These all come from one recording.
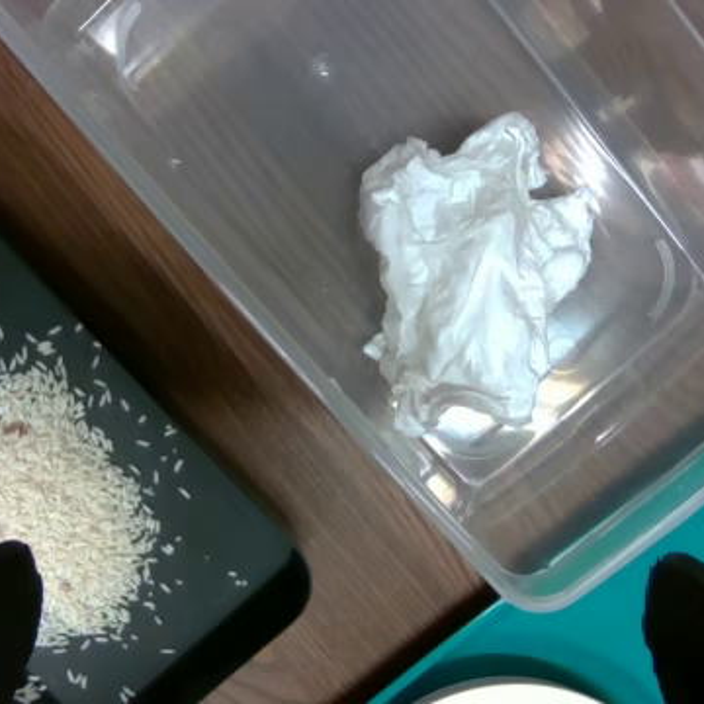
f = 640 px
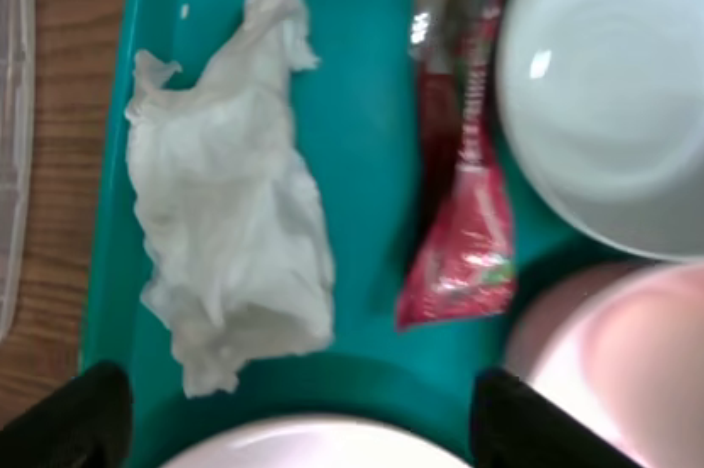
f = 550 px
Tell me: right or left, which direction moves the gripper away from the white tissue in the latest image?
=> right
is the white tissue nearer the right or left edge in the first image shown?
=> right
